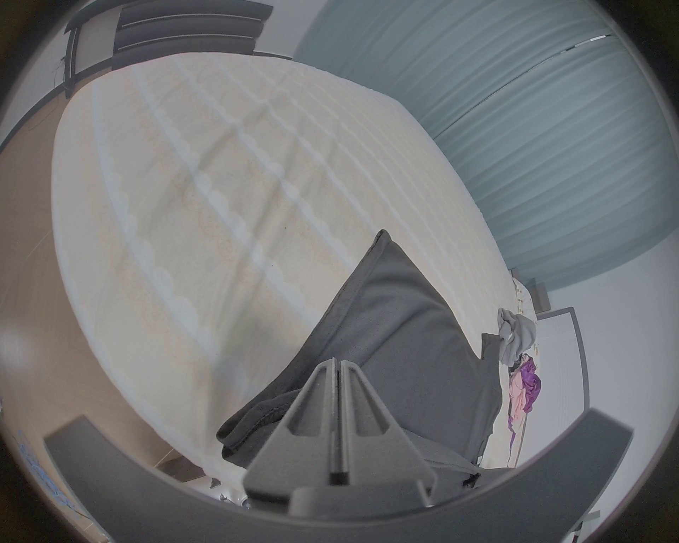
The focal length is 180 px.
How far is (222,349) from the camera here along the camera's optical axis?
11.6 cm

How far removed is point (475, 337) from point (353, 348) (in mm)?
362

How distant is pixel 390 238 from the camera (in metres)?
0.254

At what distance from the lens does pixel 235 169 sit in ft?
0.527

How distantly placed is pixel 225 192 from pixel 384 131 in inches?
19.01

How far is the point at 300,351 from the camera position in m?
0.147

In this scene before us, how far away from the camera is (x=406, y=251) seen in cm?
27.9

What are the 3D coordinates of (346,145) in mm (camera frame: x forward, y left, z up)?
(287, -14, 223)

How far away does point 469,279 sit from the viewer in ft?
1.381

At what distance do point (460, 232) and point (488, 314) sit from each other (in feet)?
0.875

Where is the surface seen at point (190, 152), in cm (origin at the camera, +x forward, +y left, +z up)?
(13.5, 15.0, 12.1)

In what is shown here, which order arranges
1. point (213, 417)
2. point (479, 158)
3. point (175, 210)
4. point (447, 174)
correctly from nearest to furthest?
point (213, 417), point (175, 210), point (447, 174), point (479, 158)

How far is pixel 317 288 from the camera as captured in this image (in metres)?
0.176

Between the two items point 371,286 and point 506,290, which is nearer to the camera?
point 371,286

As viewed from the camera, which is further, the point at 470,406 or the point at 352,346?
the point at 470,406

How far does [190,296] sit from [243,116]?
238 mm

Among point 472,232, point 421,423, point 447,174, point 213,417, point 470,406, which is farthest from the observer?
point 447,174

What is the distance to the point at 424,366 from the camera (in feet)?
0.726

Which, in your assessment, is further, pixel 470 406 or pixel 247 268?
pixel 470 406

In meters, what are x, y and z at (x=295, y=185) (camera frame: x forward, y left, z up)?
(0.198, 0.050, 0.100)

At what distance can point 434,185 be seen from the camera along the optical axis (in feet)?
1.633

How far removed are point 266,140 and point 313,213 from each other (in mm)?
120

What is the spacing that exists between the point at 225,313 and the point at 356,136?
1.257ft
